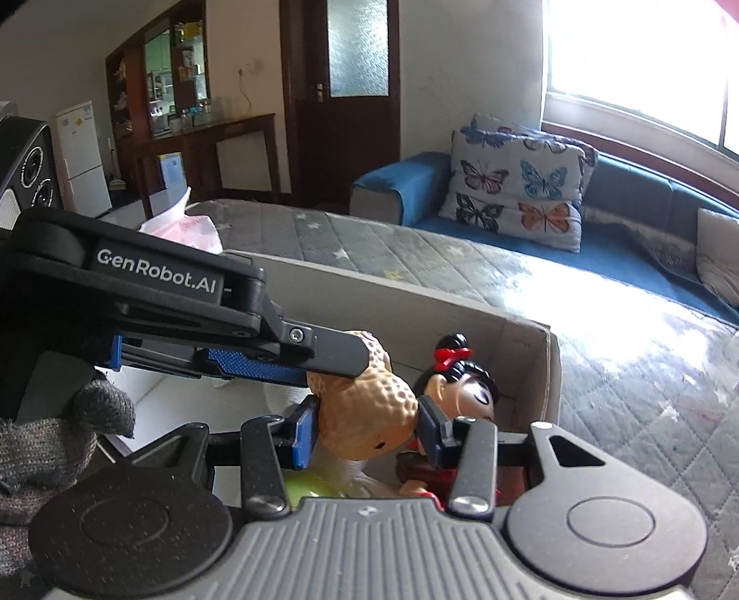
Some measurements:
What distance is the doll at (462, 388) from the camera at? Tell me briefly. Looks like 0.18 m.
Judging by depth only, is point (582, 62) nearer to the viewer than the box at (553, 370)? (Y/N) N
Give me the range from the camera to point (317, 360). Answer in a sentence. That's 0.13 m.
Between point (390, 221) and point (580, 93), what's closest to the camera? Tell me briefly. Looks like point (390, 221).
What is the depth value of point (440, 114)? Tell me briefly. About 1.68 m.
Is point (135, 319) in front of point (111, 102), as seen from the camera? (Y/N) Y
